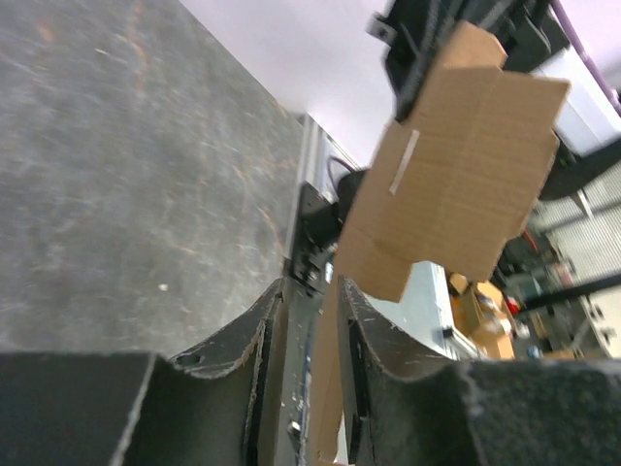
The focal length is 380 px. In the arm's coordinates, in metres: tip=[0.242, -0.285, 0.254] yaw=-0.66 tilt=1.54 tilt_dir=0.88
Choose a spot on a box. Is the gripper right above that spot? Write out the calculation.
Box: at (467, 184)
Where the gripper would land: (77, 401)
Gap right in the picture ~ 0.024 m
Gap up in the picture ~ 0.028 m
Picture right, in the arm's axes = (cos(yaw), sin(yaw)) = (cos(-0.66), sin(-0.66)) = (0.790, -0.613)
Picture up, in the arm's axes = (-sin(yaw), cos(yaw)) = (0.613, 0.790)
Move = gap right * picture right + gap up * picture up = 0.024 * (0.790, -0.613) + 0.028 * (0.613, 0.790) = (0.036, 0.007) m
Goal = tip + move = (0.242, -0.285) + (0.036, 0.007) = (0.278, -0.278) m
Distance to move = sqrt(0.036**2 + 0.007**2) = 0.037 m
Lined up (within 0.02 m)? 0.037 >= 0.02, so no
